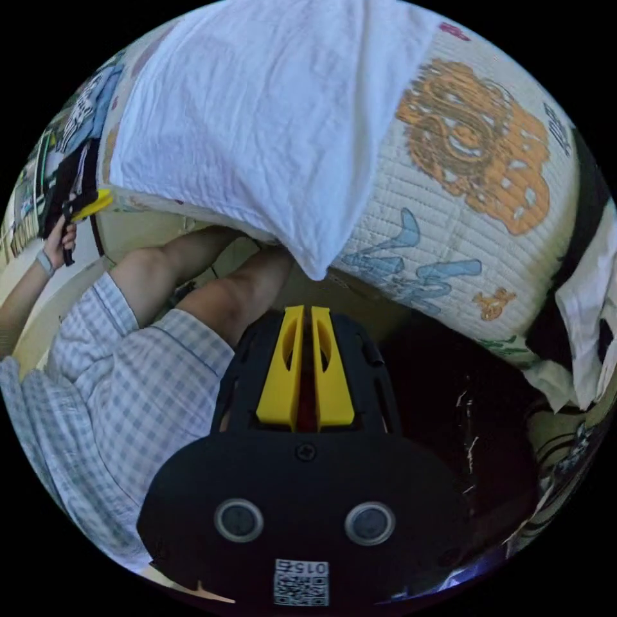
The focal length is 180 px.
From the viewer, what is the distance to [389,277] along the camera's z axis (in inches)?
6.62

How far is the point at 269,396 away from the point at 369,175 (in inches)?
5.96

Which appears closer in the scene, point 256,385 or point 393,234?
point 256,385

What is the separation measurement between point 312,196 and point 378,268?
0.291 ft

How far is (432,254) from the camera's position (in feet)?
0.427

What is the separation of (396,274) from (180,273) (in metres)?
0.411

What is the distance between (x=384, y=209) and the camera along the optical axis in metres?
0.121

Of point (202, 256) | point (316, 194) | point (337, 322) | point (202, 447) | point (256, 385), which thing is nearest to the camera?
point (202, 447)

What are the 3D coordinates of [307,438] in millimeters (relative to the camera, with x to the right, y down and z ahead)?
(-1, 38, 48)

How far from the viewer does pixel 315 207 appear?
0.451 ft

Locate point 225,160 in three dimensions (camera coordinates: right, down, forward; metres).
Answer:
(-0.076, -0.139, 0.118)

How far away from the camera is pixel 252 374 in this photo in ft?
0.240

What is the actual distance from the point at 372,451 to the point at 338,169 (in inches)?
6.58

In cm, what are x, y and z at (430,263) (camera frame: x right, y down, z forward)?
(10.8, -4.4, 13.7)

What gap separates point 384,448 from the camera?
0.144 feet

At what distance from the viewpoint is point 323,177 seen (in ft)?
0.395

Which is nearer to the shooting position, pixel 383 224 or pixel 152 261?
pixel 383 224

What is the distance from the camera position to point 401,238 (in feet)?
0.430

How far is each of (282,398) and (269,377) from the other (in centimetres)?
1.1

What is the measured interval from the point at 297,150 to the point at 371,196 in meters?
0.069

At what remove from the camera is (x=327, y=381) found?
7.1 cm

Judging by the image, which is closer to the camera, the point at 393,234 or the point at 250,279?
the point at 393,234

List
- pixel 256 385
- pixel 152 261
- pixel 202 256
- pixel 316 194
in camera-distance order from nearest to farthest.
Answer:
pixel 256 385, pixel 316 194, pixel 152 261, pixel 202 256
